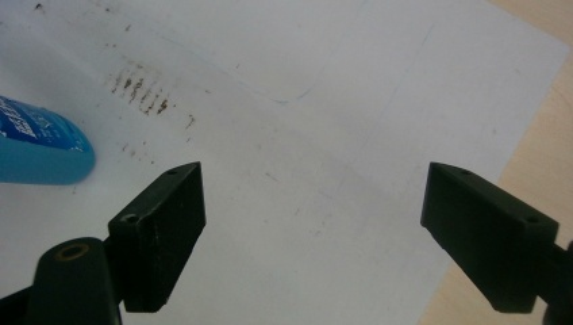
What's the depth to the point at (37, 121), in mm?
234
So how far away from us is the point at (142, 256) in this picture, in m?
0.066
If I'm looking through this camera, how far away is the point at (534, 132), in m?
0.275
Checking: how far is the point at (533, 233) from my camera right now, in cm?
6.4
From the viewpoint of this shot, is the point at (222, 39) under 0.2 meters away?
no
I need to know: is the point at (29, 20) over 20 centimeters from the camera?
yes
